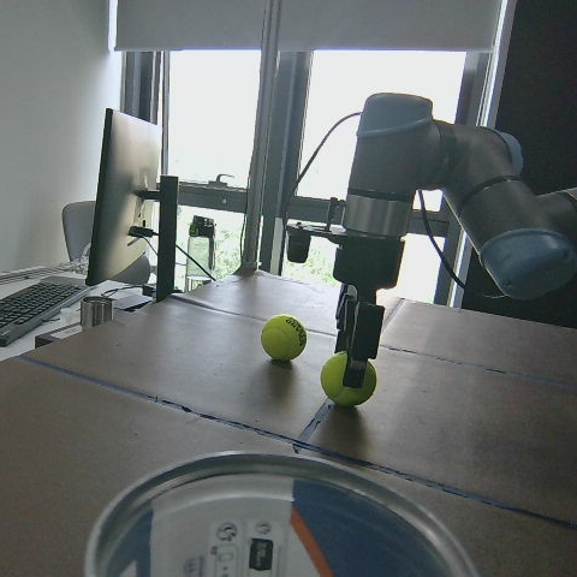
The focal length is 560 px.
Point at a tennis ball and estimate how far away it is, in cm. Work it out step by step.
Position in the image: (284, 337)
Opposite edges: (283, 314), (283, 360)
Apparent span = 360 - 314 = 46 px
True span: about 6.6 cm
Distance = focal length * true span / apparent span = 560 * 6.6 / 46 = 80.3 cm
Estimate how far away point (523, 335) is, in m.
1.071
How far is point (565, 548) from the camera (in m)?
0.453
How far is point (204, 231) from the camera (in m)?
1.397
